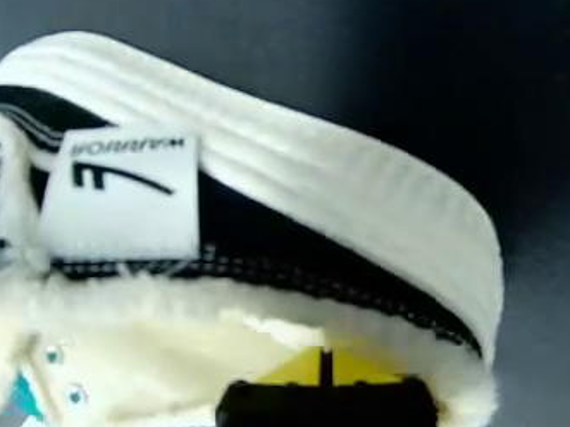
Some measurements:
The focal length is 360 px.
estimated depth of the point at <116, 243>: 6.4 centimeters.
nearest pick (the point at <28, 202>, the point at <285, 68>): The point at <28, 202>.
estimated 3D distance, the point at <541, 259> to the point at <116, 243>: 10.9 centimeters.
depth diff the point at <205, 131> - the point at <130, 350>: -2.8 centimeters.
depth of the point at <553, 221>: 7.8 centimeters.
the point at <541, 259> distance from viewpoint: 8.5 centimeters.
